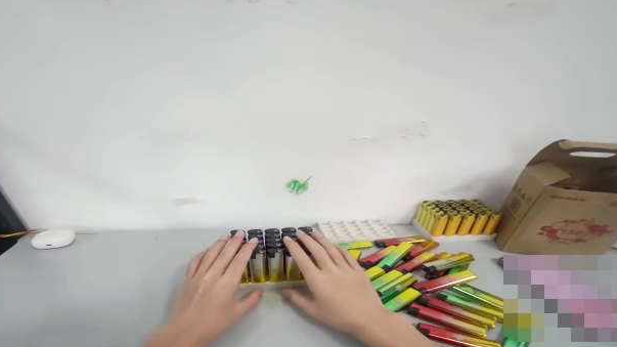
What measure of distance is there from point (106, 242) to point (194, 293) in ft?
1.13

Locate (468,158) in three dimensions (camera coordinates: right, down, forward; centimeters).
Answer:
(25.3, -2.7, 56.9)

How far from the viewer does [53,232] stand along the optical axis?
489 millimetres

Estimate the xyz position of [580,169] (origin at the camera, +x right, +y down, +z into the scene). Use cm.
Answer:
(39.3, -0.2, 53.3)

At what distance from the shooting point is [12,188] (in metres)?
0.50

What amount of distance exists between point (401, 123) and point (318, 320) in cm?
38.3

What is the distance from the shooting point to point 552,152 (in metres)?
0.52

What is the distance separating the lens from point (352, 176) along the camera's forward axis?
0.56 m

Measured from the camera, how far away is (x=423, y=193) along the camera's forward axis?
59.6cm

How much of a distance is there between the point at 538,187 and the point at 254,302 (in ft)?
1.43

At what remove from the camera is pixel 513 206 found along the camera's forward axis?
1.790 feet

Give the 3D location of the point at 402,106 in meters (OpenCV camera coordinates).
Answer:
(0.129, -0.119, 0.511)

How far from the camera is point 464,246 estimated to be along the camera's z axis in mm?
538

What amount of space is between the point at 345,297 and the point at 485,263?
274mm

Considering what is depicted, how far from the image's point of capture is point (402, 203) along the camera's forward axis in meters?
0.60

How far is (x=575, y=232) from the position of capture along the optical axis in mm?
501
